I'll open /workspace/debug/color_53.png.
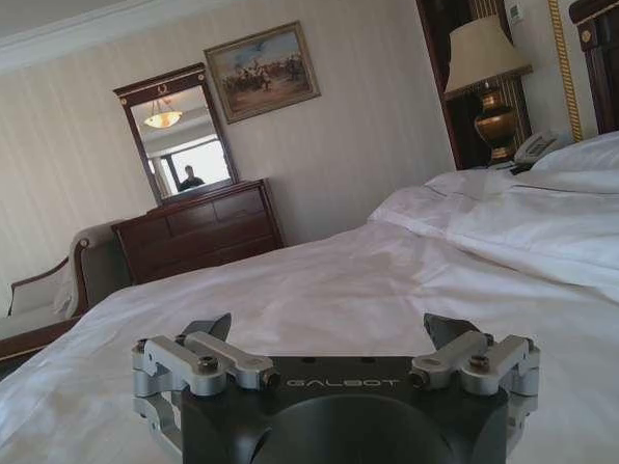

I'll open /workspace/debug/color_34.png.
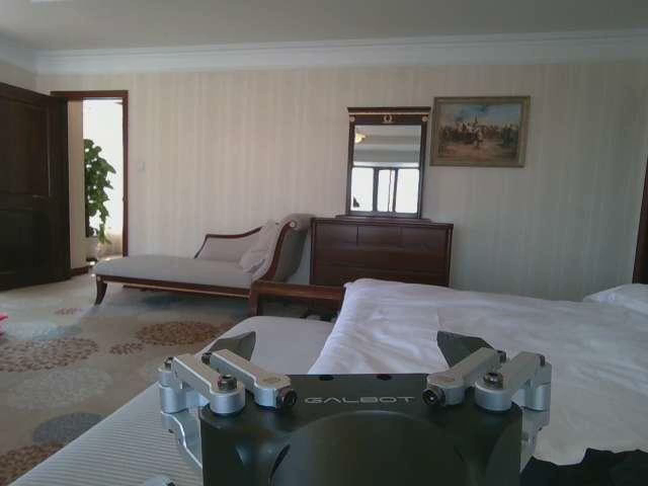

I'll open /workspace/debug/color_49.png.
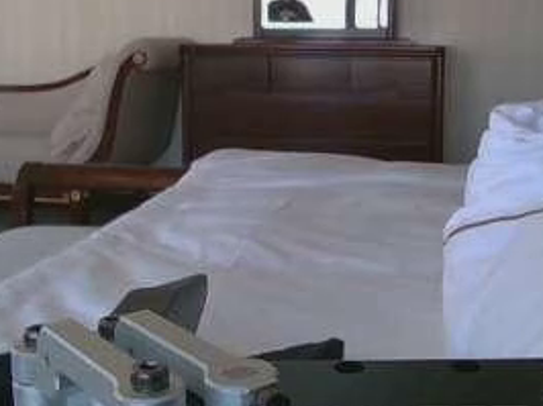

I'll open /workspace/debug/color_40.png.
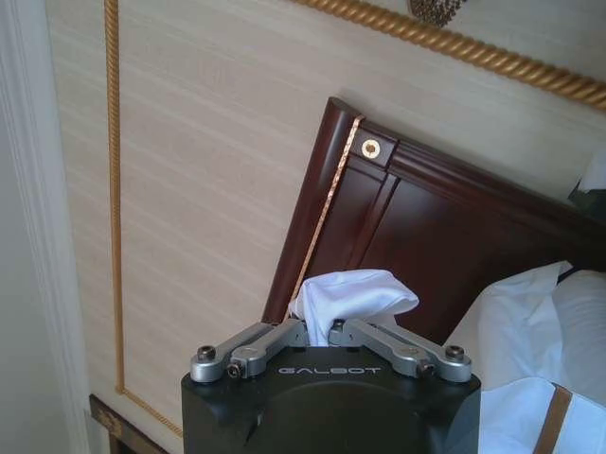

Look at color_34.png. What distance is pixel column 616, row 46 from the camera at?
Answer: Estimated at 3.22 meters.
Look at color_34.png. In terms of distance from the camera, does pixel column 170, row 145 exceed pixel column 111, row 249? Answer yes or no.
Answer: No.
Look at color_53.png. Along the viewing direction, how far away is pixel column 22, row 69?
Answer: I'd estimate 3.16 meters.
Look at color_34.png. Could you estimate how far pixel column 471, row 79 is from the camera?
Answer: Roughly 3.45 meters.
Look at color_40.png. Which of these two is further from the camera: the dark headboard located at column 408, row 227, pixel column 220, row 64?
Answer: It would be pixel column 220, row 64.
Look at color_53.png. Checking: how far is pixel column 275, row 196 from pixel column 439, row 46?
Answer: My estimate is 1.73 meters.
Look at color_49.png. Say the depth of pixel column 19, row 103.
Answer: Roughly 4.11 meters from the viewpoint.
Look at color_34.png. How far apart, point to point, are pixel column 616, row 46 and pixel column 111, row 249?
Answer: 5.49 meters or so.
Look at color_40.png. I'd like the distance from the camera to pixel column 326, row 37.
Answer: Roughly 0.48 meters.
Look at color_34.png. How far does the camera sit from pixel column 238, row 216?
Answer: 3.95 meters, roughly.
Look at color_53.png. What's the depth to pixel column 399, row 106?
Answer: Pixel column 399, row 106 sits about 3.31 meters away.
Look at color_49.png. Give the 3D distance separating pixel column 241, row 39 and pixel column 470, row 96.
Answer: I'd say 1.11 meters.
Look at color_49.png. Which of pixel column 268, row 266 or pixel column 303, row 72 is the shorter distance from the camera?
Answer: I'd say pixel column 268, row 266.
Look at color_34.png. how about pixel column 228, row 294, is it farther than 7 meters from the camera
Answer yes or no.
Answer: No.
